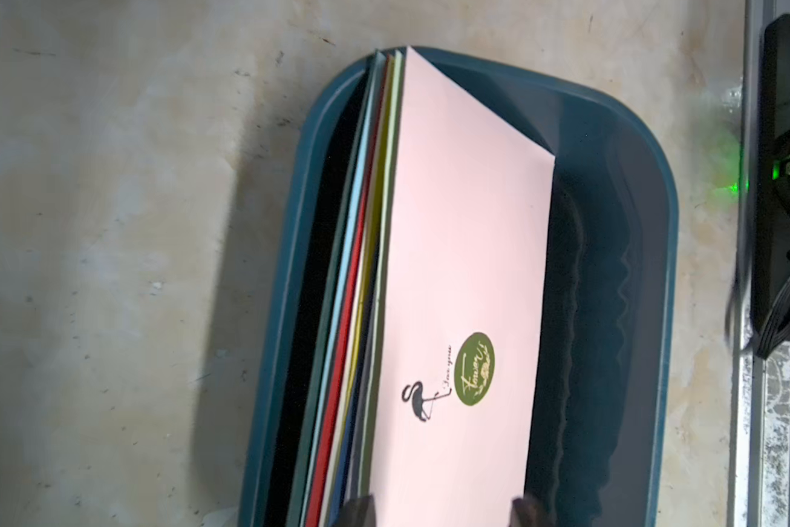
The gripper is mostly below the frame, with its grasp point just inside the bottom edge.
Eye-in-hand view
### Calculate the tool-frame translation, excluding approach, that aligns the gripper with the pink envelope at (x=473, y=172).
Right by 0.4 inches; up by 2.0 inches.

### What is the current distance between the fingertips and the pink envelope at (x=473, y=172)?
4.8 inches.

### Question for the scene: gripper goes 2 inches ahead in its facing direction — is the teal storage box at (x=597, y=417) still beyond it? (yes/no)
Yes.

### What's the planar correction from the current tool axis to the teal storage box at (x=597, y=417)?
Right by 2.9 inches; down by 2.2 inches.

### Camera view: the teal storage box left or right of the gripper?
Right.

